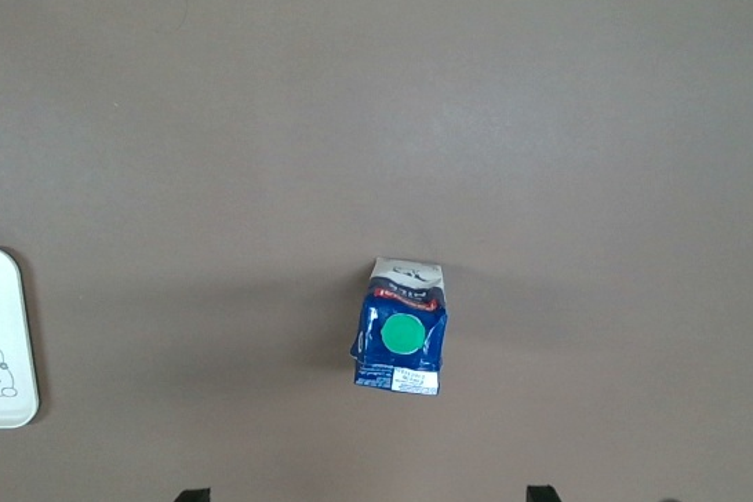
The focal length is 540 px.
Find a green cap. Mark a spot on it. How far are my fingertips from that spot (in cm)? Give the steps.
Where the fingertips would meet: pixel (369, 495), depth ≈ 16.4 cm
Green cap: pixel (403, 333), depth ≈ 42.3 cm
Forward = object depth − fingertip depth = 42.3 − 16.4 = 25.9 cm
Right of the fingertips ≈ 1.0 cm
Down from the fingertips ≈ -3.5 cm
Total distance = √(forward² + right² + down²) = √(25.9² + 1.0² + (-3.5)²) = 26.2 cm
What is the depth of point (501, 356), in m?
0.643
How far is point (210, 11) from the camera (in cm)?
56.2
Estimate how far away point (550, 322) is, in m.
0.635
